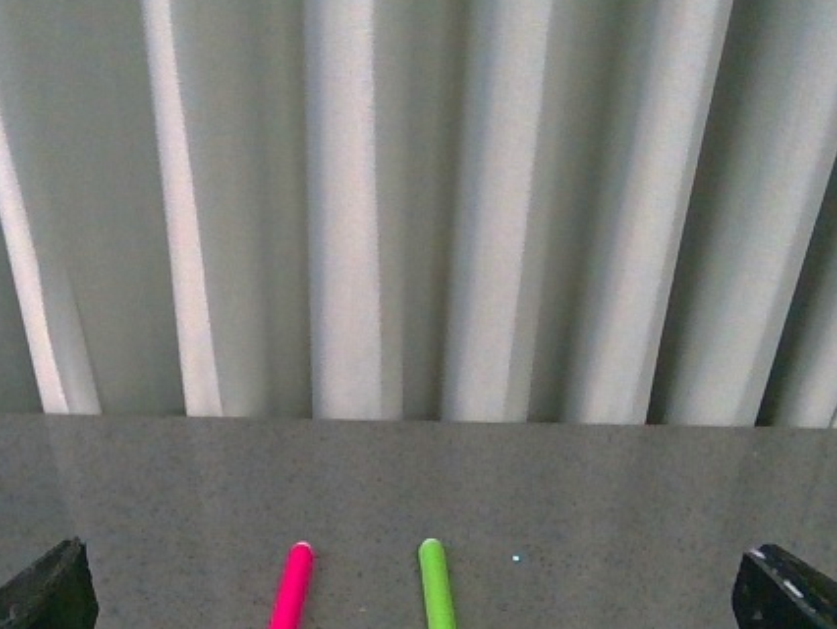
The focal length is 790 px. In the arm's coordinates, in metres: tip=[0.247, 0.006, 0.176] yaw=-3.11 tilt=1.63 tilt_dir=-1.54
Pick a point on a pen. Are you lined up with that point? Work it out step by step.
Pen: pixel (289, 602)
Going straight down, the gripper lands: below the image
Error right in the image ≈ -0.042 m
Error up in the image ≈ 0.271 m
Image right, in the arm's axes = (cos(yaw), sin(yaw)) = (cos(-3.11), sin(-3.11)) = (-1.000, -0.032)
Image up, in the arm's axes = (-sin(yaw), cos(yaw)) = (0.032, -1.000)
Move = error right · image right + error up · image up = -0.042 · (-1.000, -0.032) + 0.271 · (0.032, -1.000) = (0.051, -0.270) m
Goal = tip + move = (0.247, 0.006) + (0.051, -0.270) = (0.298, -0.264) m
Length of the move = √(0.051² + (-0.270)²) = 0.275 m
Lined up (within 0.02 m)? 0.275 ≥ 0.02, so no
